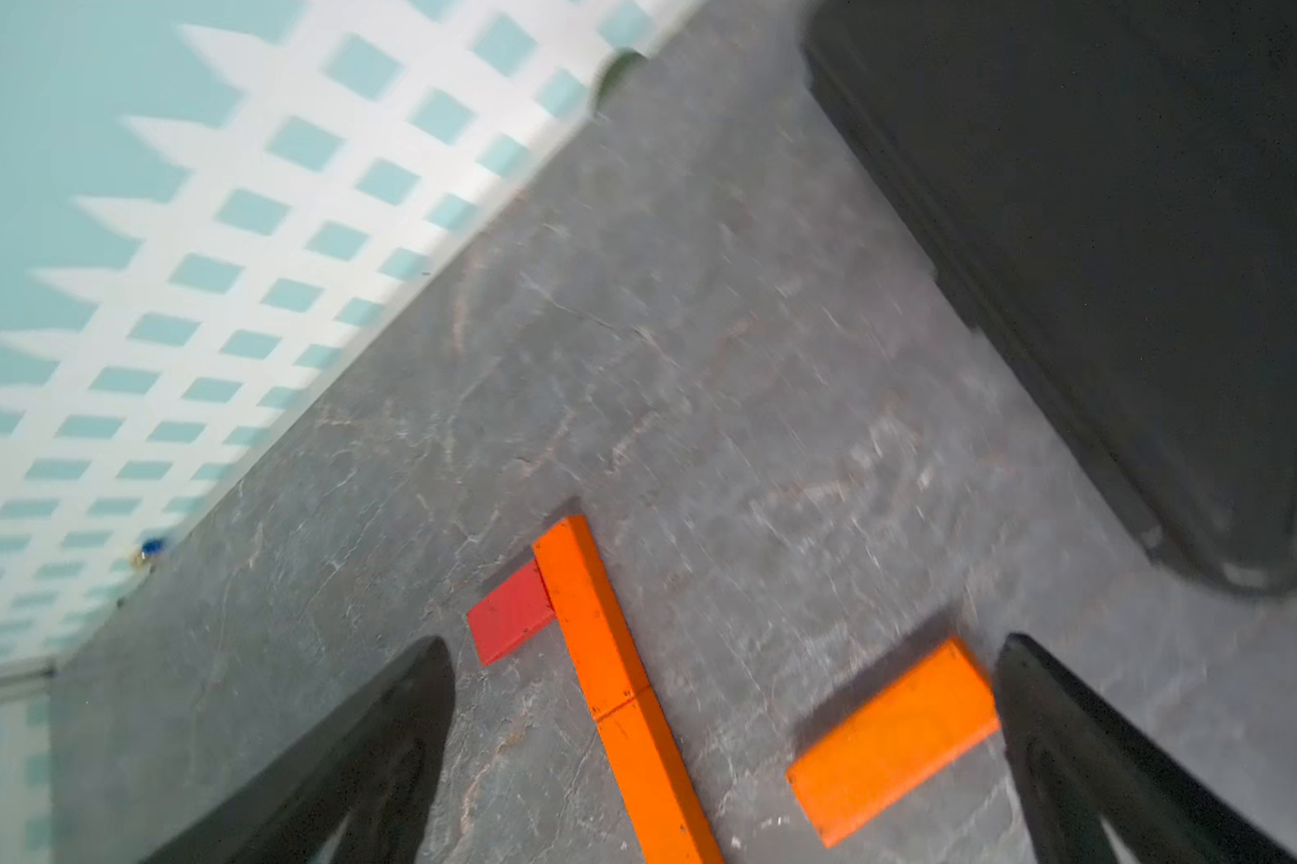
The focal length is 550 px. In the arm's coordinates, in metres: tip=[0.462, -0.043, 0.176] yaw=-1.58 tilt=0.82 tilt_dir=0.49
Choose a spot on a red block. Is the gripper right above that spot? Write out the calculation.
Red block: pixel (515, 613)
Going straight down, the gripper lands at: (899, 578)
Error right in the image ~ -0.205 m
Error up in the image ~ -0.028 m
Image right, in the arm's axes = (cos(yaw), sin(yaw)) = (cos(-1.58), sin(-1.58)) = (-0.009, -1.000)
Image up, in the arm's axes = (-sin(yaw), cos(yaw)) = (1.000, -0.009)
Move = error right * image right + error up * image up = -0.205 * (-0.009, -1.000) + (-0.028) * (1.000, -0.009) = (-0.026, 0.205) m
Goal = tip + move = (0.462, -0.043) + (-0.026, 0.205) = (0.436, 0.162) m
Length of the move = sqrt((-0.026)**2 + 0.205**2) = 0.207 m
Lined up (within 0.02 m)? 0.207 >= 0.02, so no
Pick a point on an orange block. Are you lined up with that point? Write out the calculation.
Orange block: pixel (928, 719)
Going straight down, the gripper lands at: (899, 578)
Error right in the image ~ 0.010 m
Error up in the image ~ -0.046 m
Image right, in the arm's axes = (cos(yaw), sin(yaw)) = (cos(-1.58), sin(-1.58)) = (-0.009, -1.000)
Image up, in the arm's axes = (-sin(yaw), cos(yaw)) = (1.000, -0.009)
Move = error right * image right + error up * image up = 0.010 * (-0.009, -1.000) + (-0.046) * (1.000, -0.009) = (-0.046, -0.010) m
Goal = tip + move = (0.462, -0.043) + (-0.046, -0.010) = (0.416, -0.053) m
Length of the move = sqrt((-0.046)**2 + (-0.010)**2) = 0.047 m
Lined up (within 0.02 m)? 0.047 >= 0.02, so no
